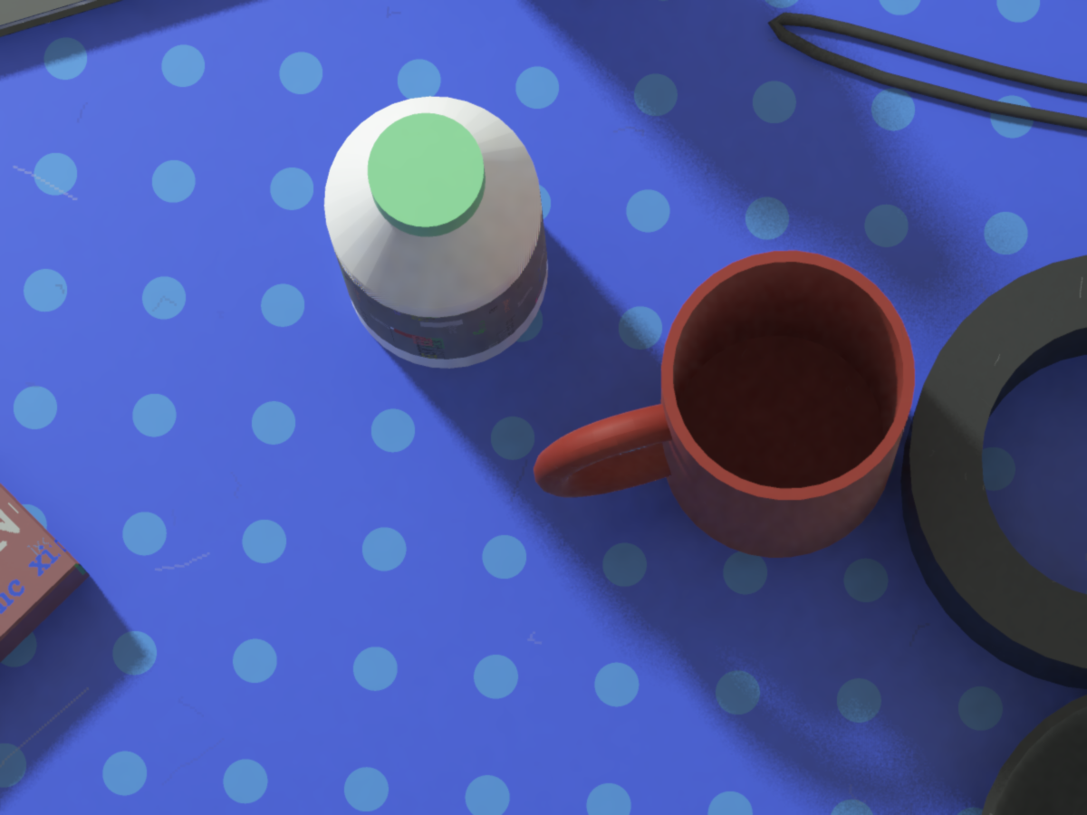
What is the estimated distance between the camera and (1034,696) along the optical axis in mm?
1341

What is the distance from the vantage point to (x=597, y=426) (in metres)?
1.261

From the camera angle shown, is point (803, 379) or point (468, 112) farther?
point (803, 379)

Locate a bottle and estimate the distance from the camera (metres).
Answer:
(438, 231), 1.240 metres

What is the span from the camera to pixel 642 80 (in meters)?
1.373

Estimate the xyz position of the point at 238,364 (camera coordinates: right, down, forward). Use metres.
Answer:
(-0.086, -0.012, 1.362)

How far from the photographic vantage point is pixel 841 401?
4.437ft

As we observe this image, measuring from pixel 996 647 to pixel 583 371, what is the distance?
0.141 meters

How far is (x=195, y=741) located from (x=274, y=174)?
0.163 meters

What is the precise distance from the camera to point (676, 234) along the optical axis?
1.365m

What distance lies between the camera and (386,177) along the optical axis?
123.5cm

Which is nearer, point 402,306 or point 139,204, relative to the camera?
point 402,306

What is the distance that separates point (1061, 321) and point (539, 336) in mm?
151

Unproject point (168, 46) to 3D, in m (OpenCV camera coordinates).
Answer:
(-0.107, -0.103, 1.378)

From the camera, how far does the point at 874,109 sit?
137.0cm

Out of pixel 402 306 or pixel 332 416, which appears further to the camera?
pixel 332 416

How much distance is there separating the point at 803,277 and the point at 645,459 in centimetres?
8.3

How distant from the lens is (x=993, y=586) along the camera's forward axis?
4.260ft
